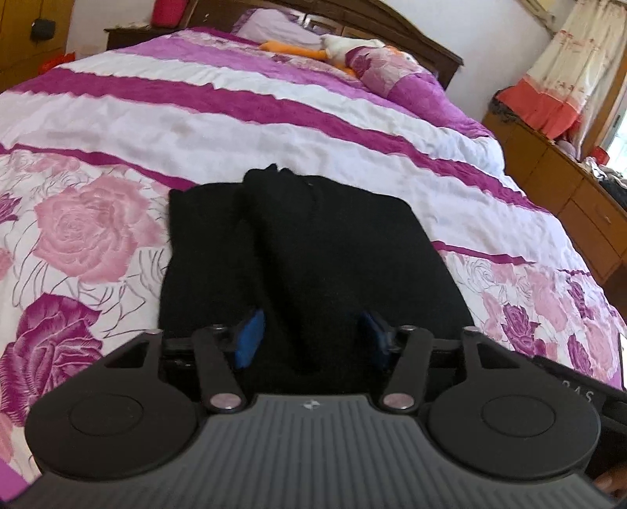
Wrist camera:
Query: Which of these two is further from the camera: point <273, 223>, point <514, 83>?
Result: Point <514, 83>.
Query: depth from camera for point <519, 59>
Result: 65.7 inches.
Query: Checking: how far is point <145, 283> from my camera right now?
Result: 6.6 inches.
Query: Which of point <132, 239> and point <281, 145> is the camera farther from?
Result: Point <281, 145>.
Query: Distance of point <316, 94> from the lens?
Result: 25.4 inches.
